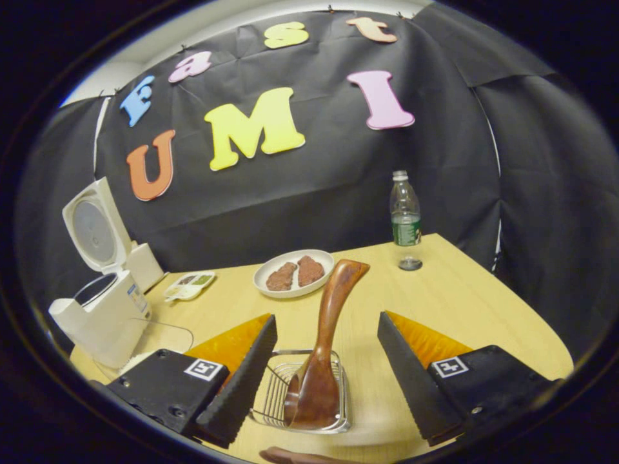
Estimate how far from the lens point <405, 95> is. Measure in mm. Answer in a sentence. The depth of point <405, 95> is 526 millimetres.
Let me check the distance from point <320, 131> to point <405, 95>. Measure in mm. Answer in a sentence. Point <405, 95> lies at a distance from point <320, 131> of about 356 millimetres.
Guess how far point <367, 86> is from the lens. Measure in mm. Answer in a sentence. The depth of point <367, 86> is 538 millimetres.
Give the depth of point <403, 307> relative to the camera. Measure in mm. Answer in a sentence. The distance between the lens and point <403, 307> is 305 millimetres.
Along the viewing direction, how far away is point <320, 131> (mm)? Answer in a sentence. Point <320, 131> sits 620 millimetres from the camera.
What's the camera's distance to point <457, 167> (mm)? Answer in a sentence. The range from the camera to point <457, 167> is 577 millimetres.
How far is point <231, 229> from where the picture was taken (mm)? Answer in a sentence. From where the picture was taken, point <231, 229> is about 729 millimetres away.
Between point <441, 226> and point <403, 307>, what's the distance (mm)? Answer in a sentence. Point <441, 226> and point <403, 307> are 512 millimetres apart.
